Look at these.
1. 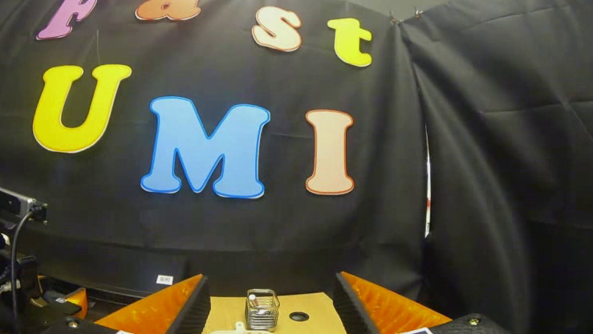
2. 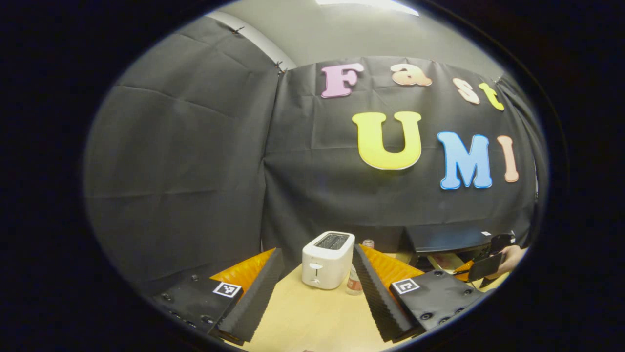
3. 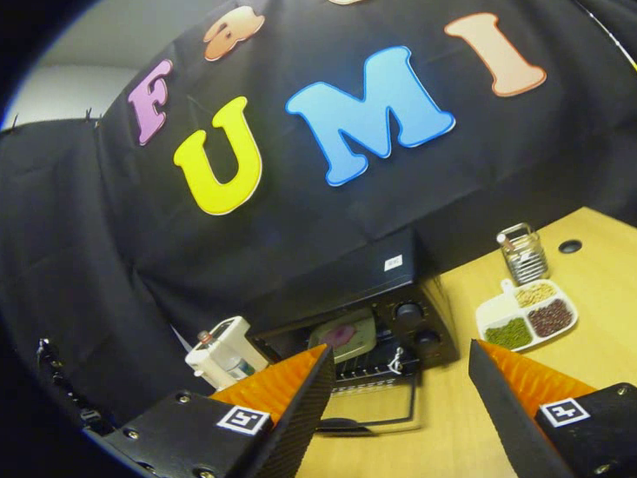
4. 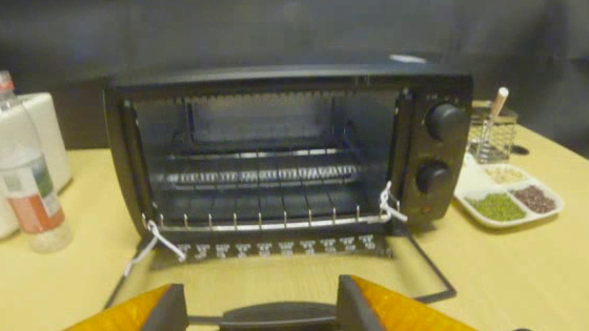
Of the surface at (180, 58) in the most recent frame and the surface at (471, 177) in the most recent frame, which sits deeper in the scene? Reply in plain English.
The surface at (180, 58) in the most recent frame is deeper.

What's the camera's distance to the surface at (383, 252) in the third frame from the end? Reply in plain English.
The depth is 653 millimeters.

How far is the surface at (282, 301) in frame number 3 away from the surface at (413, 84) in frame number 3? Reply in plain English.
About 619 millimeters.

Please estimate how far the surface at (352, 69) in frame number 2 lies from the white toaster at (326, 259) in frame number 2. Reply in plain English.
They're about 1236 millimeters apart.

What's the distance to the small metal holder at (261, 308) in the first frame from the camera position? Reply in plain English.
Roughly 508 millimeters.

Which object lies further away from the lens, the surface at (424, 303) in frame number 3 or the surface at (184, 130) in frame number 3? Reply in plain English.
The surface at (184, 130) in frame number 3 is further.

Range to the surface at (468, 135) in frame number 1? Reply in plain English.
Maybe 788 millimeters.

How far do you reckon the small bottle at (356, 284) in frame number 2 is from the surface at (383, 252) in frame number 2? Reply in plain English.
I get 391 millimeters.

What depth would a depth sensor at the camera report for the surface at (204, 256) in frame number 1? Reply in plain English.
It's 642 millimeters away.

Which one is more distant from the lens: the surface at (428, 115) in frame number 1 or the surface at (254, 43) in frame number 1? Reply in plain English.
The surface at (428, 115) in frame number 1.

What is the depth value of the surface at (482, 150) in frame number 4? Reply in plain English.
It's roughly 526 millimeters from the lens.

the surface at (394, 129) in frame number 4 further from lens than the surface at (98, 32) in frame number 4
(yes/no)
no

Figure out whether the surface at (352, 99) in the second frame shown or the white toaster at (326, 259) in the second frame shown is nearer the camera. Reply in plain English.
Should be the white toaster at (326, 259) in the second frame shown.

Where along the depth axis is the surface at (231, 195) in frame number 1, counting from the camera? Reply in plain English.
I'd estimate 685 millimeters.

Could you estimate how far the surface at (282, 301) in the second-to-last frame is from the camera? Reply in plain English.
Estimated at 543 millimeters.

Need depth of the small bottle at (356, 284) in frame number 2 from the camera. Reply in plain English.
It's 346 millimeters away.

